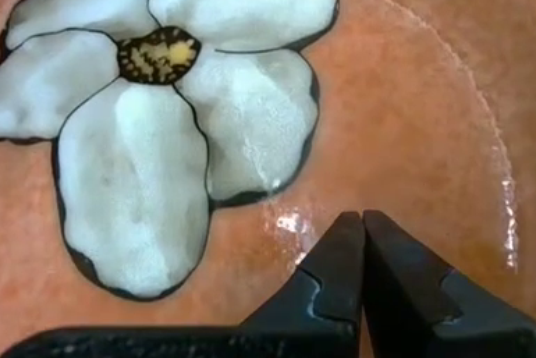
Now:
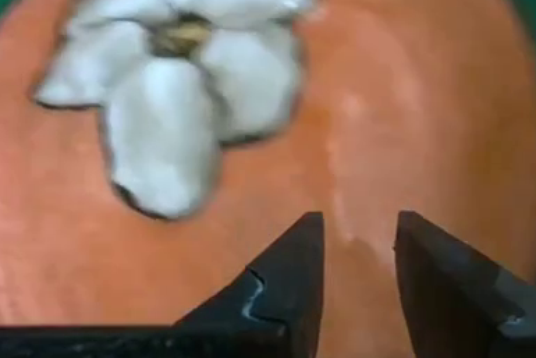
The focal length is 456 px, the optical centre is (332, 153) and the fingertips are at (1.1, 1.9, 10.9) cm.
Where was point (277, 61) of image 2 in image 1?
[285, 96]
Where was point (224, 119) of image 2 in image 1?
[214, 167]
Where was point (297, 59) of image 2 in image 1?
[308, 94]
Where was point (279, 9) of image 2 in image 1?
[287, 28]
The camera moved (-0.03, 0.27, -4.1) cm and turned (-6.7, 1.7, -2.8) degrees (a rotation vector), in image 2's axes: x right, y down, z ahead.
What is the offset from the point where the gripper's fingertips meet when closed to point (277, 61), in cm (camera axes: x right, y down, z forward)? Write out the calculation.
Same point in image 1: (285, 96)
Lens distortion: small
With the camera's turn undone = (285, 96) rotated by (6.7, -1.7, 2.8) degrees = (274, 38)
Shift in y = 38 − 61 = -23 px
Pixels from centre = 38 − 153 = -115 px
Depth = (focal length × move down − pixels from centre × move ahead) / shift = (456 × 0.27 − (-115) × (-4.1)) / (-23) = (123.12 − 471.5) / (-23) = -348.38 / (-23) = 15.1 cm
Right of the camera = (x − centre x) × depth / focal length = (277 − 332) × 15.1 / 456 = -1.8 cm
Down from the camera = (y − centre y) × depth / focal length = (61 − 153) × 15.1 / 456 = -3.0 cm
From the fingertips = (right, down, depth) − fingertips = (-1.8, -3.0, 15.1) − (1.1, 1.9, 10.9) = (-2.9, -4.9, 4.2) cm
Between the fingers? no
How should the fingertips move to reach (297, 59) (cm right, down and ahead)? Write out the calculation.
Same point in image 1: (308, 94)
Lens distortion: small
With the camera's turn undone = (308, 94) rotated by (6.7, -1.7, 2.8) degrees = (298, 37)
Shift in y = 37 − 59 = -22 px
Pixels from centre = 37 − 153 = -116 px
Depth = (focal length × move down − pixels from centre × move ahead) / shift = (456 × 0.27 − (-116) × (-4.1)) / (-22) = (123.12 − 475.6) / (-22) = -352.48 / (-22) = 16.0 cm
Right of the camera = (x − centre x) × depth / focal length = (297 − 332) × 16.0 / 456 = -1.2 cm
Down from the camera = (y − centre y) × depth / focal length = (59 − 153) × 16.0 / 456 = -3.3 cm
From the fingertips = (right, down, depth) − fingertips = (-1.2, -3.3, 16.0) − (1.1, 1.9, 10.9) = (-2.3, -5.2, 5.1) cm
Between the fingers? no
